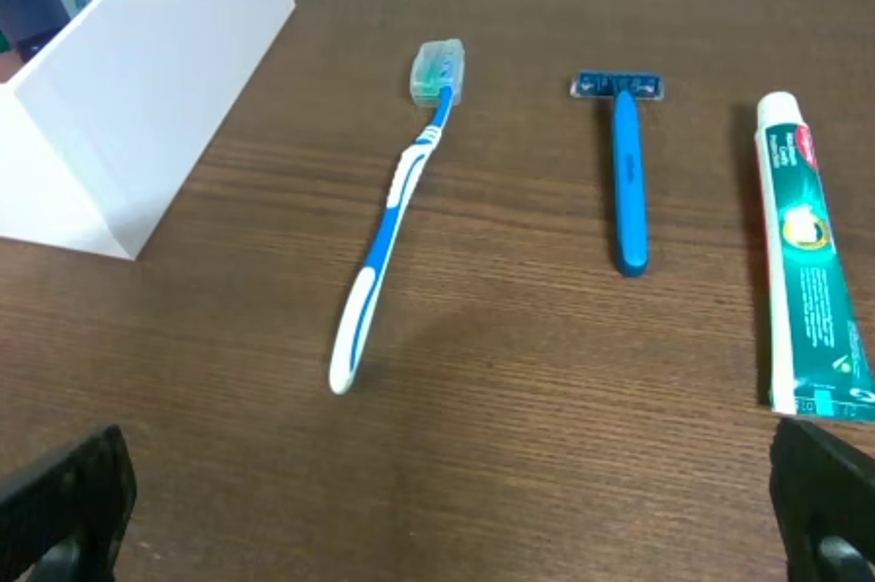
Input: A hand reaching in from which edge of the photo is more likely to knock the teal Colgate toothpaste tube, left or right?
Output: right
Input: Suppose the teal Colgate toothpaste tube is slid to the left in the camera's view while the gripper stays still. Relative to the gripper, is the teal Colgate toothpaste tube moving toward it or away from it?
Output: toward it
